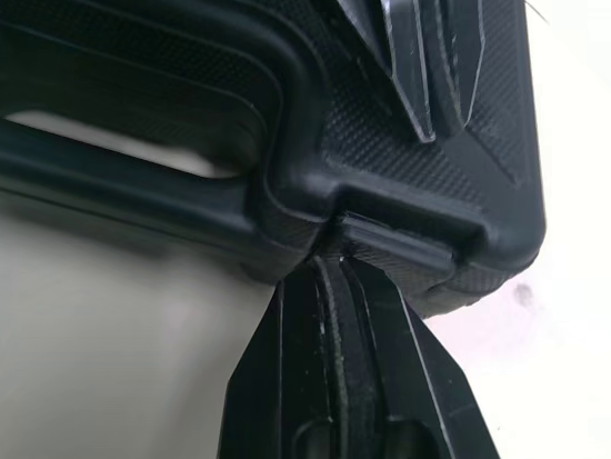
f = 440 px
- Could you estimate how far the spot at pixel 66,182 is from the camera in mm? No need to be exact.
- around 92 mm
- Tell me the distance from the viewpoint to the latch @ 397,241. Answer in mm. No need to be exact.
- around 91 mm
- Report the depth value at the spot at pixel 284,295. Answer in mm. No need to be exact.
- around 73 mm
- From the camera, how far is the spot at pixel 136,65 in mm? No need to be exact.
- around 102 mm
- How far is the spot at pixel 7,22 from where the picture was taken in mm? No need to be exact.
- around 95 mm
- Guess how far the spot at pixel 489,133 is from the lens. Answer in mm. No need to be exact.
- around 101 mm
- depth from camera for the spot at pixel 62,1
Answer in mm. No need to be exact.
- around 89 mm
